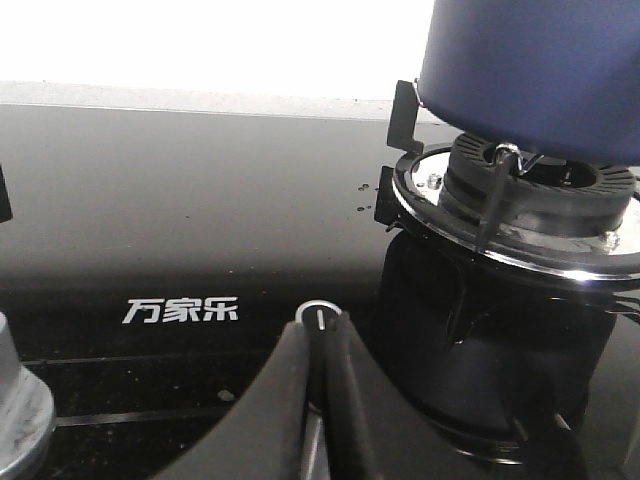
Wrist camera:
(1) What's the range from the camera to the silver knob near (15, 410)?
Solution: 15.1 cm
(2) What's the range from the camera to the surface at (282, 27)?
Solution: 50.9 cm
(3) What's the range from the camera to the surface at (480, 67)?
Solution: 24.1 cm
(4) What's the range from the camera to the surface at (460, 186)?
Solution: 29.4 cm
